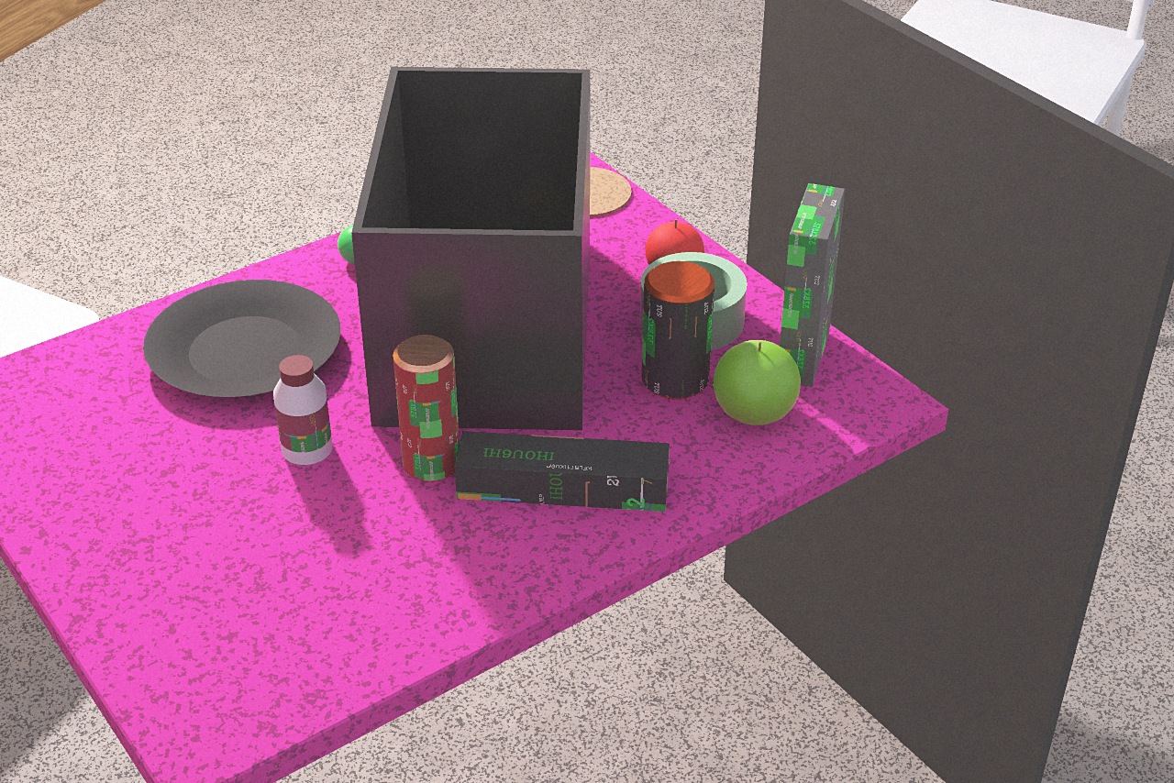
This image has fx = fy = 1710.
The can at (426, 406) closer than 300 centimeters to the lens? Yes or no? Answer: Yes.
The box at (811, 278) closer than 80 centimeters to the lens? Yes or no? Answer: No.
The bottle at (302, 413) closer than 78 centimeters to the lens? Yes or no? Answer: No.
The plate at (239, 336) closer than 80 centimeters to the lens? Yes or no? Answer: No.
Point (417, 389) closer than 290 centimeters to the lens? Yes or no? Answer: Yes.
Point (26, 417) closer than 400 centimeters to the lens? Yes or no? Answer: Yes.
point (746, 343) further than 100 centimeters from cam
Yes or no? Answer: Yes.
